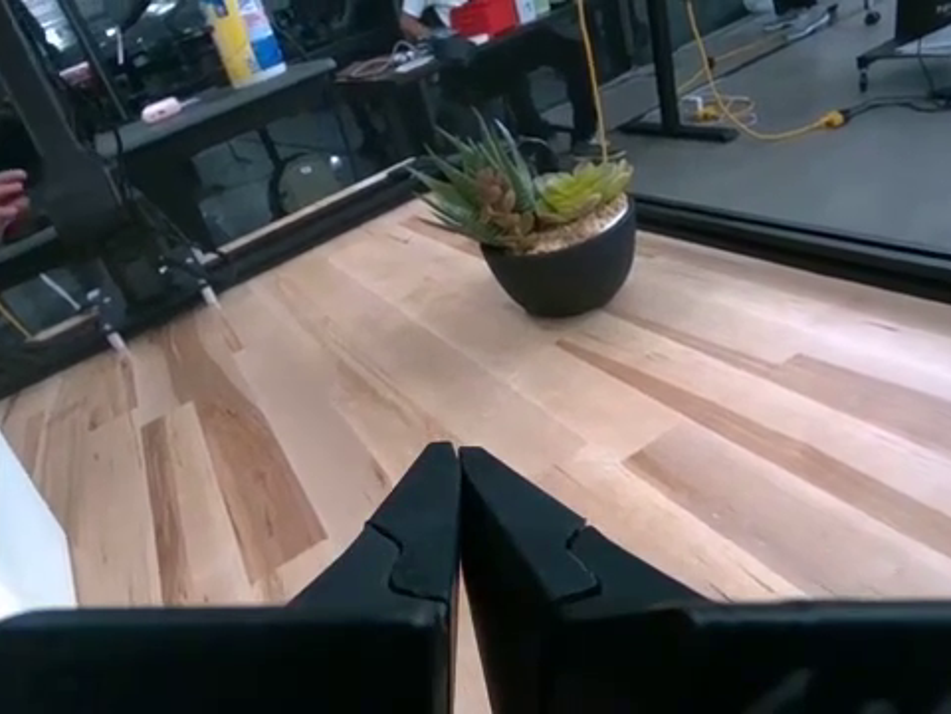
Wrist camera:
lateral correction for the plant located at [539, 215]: right
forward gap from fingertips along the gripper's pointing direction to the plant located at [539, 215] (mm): 317
